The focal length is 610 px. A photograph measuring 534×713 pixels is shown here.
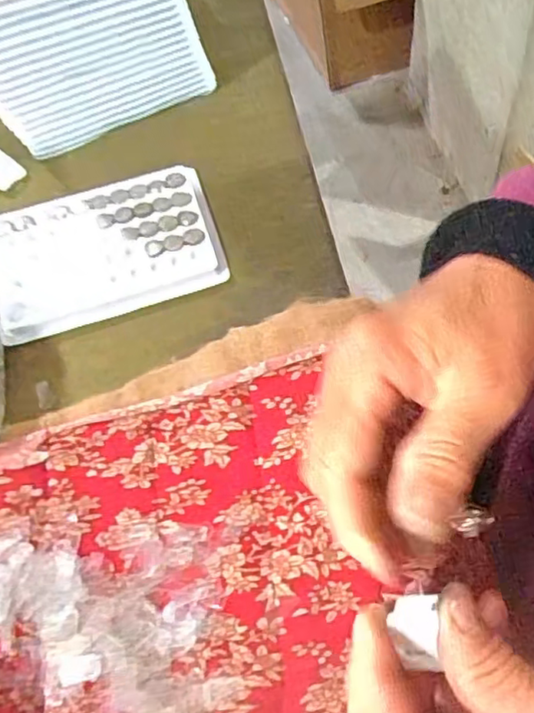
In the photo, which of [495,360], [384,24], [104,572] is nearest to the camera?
[495,360]

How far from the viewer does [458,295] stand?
21.8 cm

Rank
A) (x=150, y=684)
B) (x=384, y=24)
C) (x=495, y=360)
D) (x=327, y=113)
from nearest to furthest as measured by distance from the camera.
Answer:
(x=495, y=360)
(x=150, y=684)
(x=384, y=24)
(x=327, y=113)

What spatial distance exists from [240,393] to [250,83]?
247 millimetres

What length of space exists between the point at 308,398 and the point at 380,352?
0.11 meters

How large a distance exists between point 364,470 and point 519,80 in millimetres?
989

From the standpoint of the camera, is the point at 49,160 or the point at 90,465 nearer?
the point at 90,465

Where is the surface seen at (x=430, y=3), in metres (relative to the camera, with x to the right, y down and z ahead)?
(0.334, -0.699, 1.253)

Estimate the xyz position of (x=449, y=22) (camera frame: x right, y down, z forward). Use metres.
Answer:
(0.388, -0.690, 1.297)

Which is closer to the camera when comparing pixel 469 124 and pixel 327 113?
pixel 469 124

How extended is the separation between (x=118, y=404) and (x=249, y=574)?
11.2 cm

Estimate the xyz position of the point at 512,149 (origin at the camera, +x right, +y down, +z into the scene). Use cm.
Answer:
(45.9, -38.2, 111.3)

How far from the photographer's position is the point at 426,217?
138.1 cm

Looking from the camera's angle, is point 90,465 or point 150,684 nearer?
point 150,684

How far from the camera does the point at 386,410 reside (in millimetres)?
216

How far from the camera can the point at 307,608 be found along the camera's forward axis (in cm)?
26.6

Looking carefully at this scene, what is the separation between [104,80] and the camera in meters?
0.42

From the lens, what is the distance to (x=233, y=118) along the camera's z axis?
444 mm

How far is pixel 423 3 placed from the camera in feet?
4.12

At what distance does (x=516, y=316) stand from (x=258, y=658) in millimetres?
180

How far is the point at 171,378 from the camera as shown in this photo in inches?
13.20

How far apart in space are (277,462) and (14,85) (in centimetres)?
27.6

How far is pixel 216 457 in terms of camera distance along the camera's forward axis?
1.024 ft
